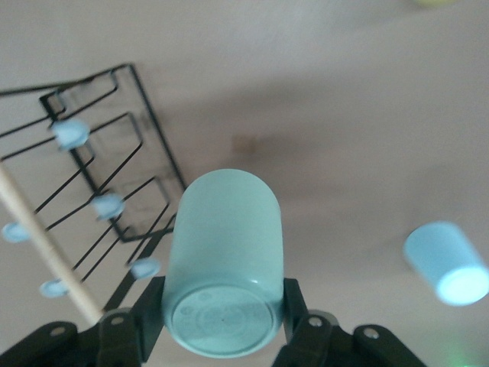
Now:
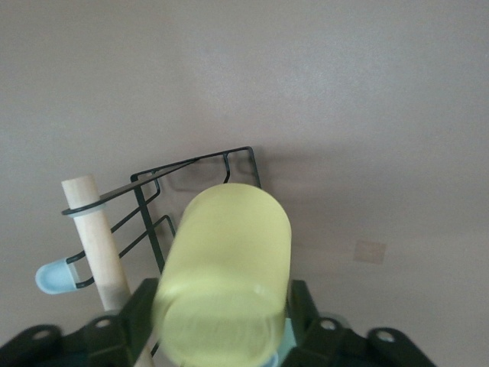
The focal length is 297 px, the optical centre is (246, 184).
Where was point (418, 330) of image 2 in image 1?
[291, 203]
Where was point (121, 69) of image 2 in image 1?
out of view
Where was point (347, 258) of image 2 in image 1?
[227, 150]
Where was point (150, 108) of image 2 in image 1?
[39, 34]
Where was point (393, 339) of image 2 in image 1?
on the gripper
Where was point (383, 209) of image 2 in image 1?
[248, 106]
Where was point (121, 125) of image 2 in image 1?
[18, 53]
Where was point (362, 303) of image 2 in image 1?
hidden
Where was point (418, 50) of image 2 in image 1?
out of view
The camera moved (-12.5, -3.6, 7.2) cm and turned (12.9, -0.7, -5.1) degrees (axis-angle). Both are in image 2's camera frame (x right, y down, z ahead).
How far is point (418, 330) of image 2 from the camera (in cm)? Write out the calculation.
Same point in image 1: (291, 203)
Lens distortion: small
Corrected for the turn = (291, 203) rotated by (-12.9, 0.7, 5.1) degrees = (292, 277)
Parallax in x = 292 - 418 = -126 px
Pixels from centre = 292 - 246 = 46 px
Depth = (focal length × move right - pixels from centre × move ahead) / parallax = (297 × (-12.5) - 46 × 7.2) / (-126) = (-3712.5 - 331.2) / (-126) = -4043.7 / (-126) = 32.1 cm
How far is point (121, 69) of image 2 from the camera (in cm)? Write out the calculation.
Same point in image 1: out of view, so can't triangulate
Depth ≈ 30.0 cm
